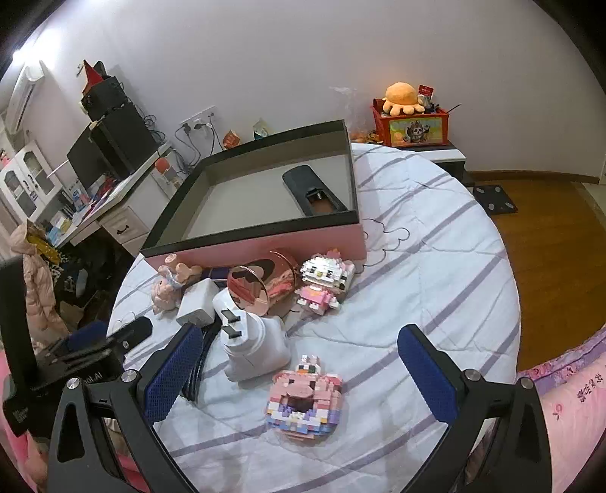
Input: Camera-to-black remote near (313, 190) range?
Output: Estimated at 11.2 inches.
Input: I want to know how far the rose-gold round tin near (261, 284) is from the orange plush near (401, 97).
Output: The distance is about 39.4 inches.
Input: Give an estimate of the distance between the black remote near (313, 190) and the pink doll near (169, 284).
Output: Looks like 8.2 inches.
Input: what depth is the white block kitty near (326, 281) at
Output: Estimated at 7.6 inches.
